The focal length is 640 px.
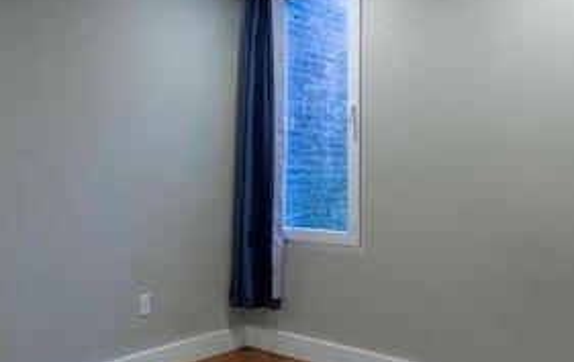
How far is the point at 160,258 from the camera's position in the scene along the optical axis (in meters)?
3.46

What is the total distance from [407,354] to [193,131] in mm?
1636

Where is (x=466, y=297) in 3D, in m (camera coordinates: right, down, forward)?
(0.83, 0.54, 3.19)

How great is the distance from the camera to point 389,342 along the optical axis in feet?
11.3

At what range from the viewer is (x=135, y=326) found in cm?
333

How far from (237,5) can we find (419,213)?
1.67m

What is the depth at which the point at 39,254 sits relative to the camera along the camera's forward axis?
285 centimetres

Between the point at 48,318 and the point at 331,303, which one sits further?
the point at 331,303

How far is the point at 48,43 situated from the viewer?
2844 mm

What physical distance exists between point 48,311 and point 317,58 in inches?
80.5

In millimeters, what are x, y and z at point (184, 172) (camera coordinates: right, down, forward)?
(-588, -50, 3588)

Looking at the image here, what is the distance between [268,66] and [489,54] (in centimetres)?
127

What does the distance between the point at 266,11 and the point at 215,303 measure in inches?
69.6

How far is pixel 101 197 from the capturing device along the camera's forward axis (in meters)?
3.12

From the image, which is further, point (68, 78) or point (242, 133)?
point (242, 133)

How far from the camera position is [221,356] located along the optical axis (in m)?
3.81

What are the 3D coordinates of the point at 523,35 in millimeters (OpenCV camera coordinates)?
(1057, -664, 2996)

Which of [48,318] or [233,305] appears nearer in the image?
[48,318]

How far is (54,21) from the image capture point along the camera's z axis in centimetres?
287

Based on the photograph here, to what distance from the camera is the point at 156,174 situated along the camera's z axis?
11.2 ft

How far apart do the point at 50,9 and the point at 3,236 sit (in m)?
1.07
